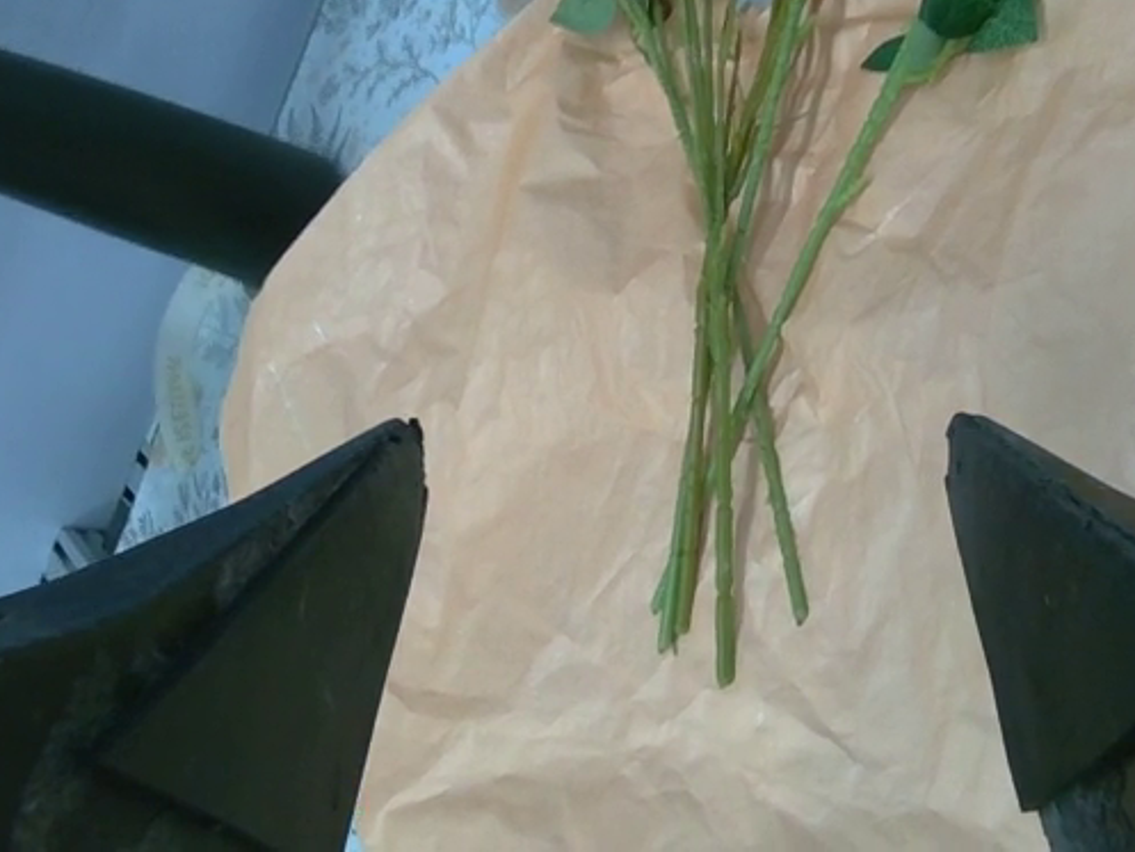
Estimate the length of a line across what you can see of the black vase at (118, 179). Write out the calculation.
Real size ≈ 8.0 cm
Endpoints: (100, 229), (149, 96)
Size in the image = sqrt((149 - 100)^2 + (229 - 96)^2) = 142 px
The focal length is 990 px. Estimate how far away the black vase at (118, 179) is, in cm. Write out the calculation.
Distance from the camera = focal length * real size / size in the image = 990 * 8.0 / 142 = 55.8 cm
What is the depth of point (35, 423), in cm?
76.4
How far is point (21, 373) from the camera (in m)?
0.748
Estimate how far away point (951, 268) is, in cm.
32.7
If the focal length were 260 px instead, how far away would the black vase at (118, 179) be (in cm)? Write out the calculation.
Distance from the camera = focal length * real size / size in the image = 260 * 8.0 / 142 = 14.6 cm
